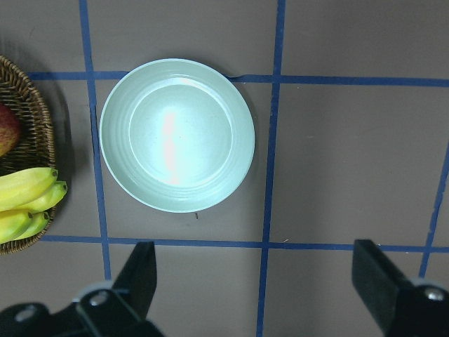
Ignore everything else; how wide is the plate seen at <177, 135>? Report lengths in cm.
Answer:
Roughly 19.7 centimetres
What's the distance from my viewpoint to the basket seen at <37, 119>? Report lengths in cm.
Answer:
Roughly 42.4 centimetres
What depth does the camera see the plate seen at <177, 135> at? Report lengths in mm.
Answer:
Roughly 433 millimetres
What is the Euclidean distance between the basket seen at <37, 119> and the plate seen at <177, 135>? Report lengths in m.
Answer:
Roughly 0.181 metres
